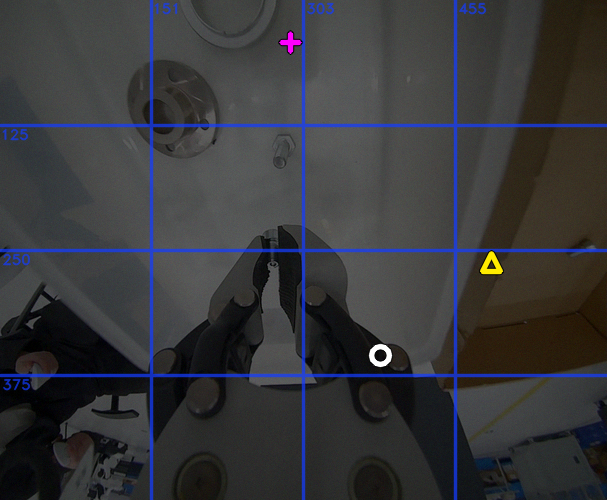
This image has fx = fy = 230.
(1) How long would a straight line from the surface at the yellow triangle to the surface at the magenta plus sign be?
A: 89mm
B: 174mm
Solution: B
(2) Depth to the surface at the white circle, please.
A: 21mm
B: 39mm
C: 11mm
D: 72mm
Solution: D
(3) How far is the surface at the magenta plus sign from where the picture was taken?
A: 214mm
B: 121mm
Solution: B
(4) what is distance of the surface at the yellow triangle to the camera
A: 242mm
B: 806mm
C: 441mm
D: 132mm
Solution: D
